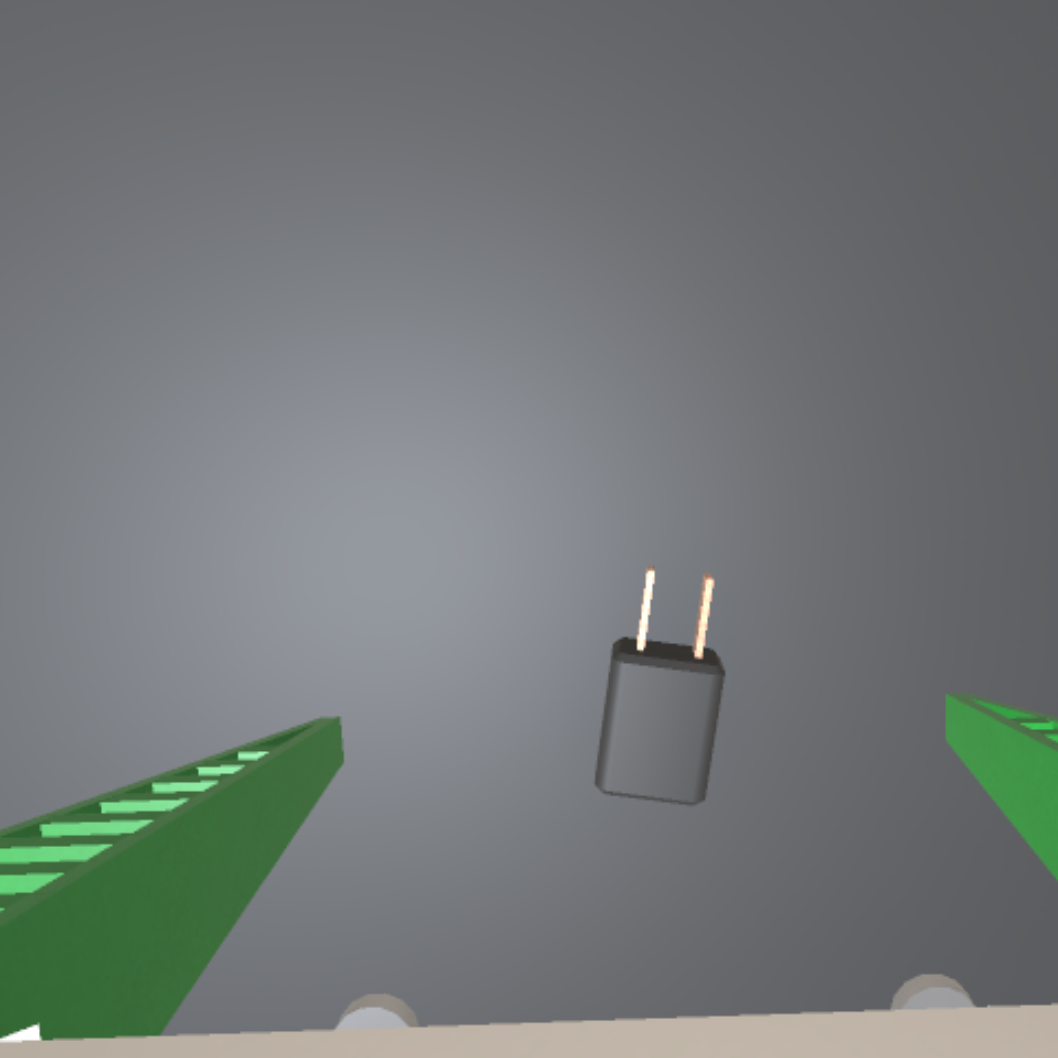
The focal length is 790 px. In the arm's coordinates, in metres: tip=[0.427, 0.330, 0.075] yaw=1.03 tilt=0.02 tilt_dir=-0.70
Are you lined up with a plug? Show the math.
Plug: at (660, 713)
Where the gripper would land: (641, 675)
Offset right in the picture ~ 0.004 m
Offset up in the picture ~ -0.008 m
Picture right, in the arm's axes = (cos(yaw), sin(yaw)) = (cos(1.03), sin(1.03)) = (0.515, 0.857)
Picture up, in the arm's axes = (-sin(yaw), cos(yaw)) = (-0.857, 0.515)
Move = offset right * picture right + offset up * picture up = 0.004 * (0.515, 0.857) + (-0.008) * (-0.857, 0.515) = (0.009, -0.001) m
Goal = tip + move = (0.427, 0.330) + (0.009, -0.001) = (0.436, 0.329) m
Distance to move = sqrt(0.009**2 + (-0.001)**2) = 0.009 m
Lined up (within 0.02 m)? 0.009 < 0.02, so yes
